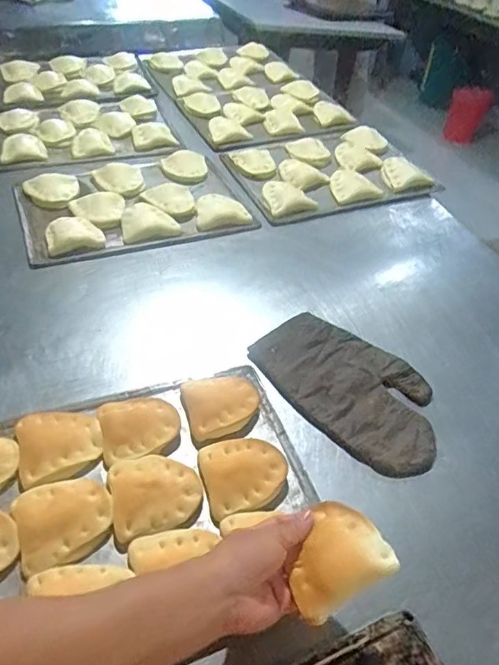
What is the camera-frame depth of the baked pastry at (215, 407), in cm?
66.5
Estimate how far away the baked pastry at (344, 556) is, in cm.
44.1
